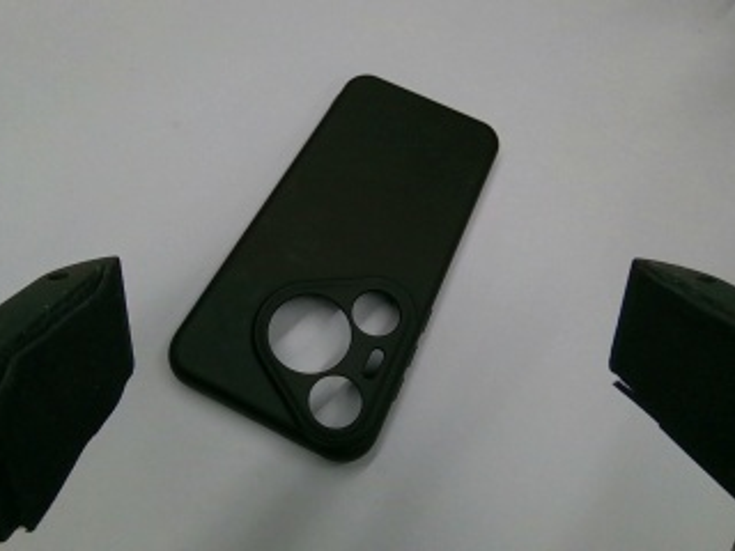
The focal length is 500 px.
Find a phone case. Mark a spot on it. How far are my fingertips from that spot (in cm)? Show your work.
Where the fingertips would meet: pixel (384, 284), depth ≈ 11.2 cm
Phone case: pixel (354, 230), depth ≈ 19.8 cm
Forward = object depth − fingertip depth = 19.8 − 11.2 = 8.6 cm
Right of the fingertips ≈ -0.4 cm
Down from the fingertips ≈ -2.0 cm
Distance = √(forward² + right² + down²) = √(8.6² + (-0.4)² + (-2.0)²) = 8.8 cm
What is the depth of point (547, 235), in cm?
22.0
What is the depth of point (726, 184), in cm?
24.5
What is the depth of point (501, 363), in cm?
19.1
